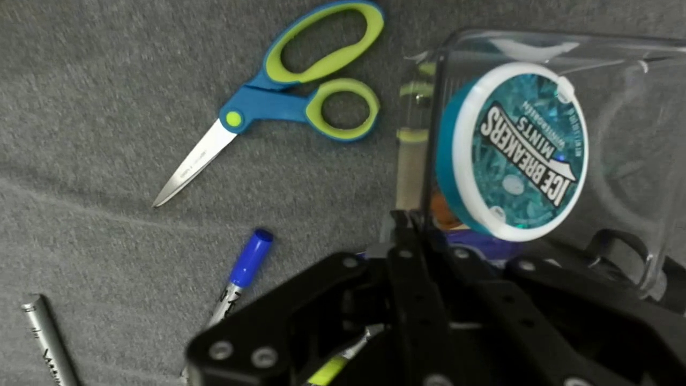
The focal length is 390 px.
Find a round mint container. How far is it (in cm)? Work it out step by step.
Pixel: (513, 137)
Edge pixels: (500, 238), (525, 62)
Apparent size = √((525 - 500)² + (238 - 62)²) = 178 px
Physical size ≈ 7.3 cm
Depth = focal length × physical size / apparent size = 390 × 7.3 / 178 = 16.0 cm
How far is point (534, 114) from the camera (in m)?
0.165
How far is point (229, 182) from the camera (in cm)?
28.8
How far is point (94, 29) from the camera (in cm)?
25.1
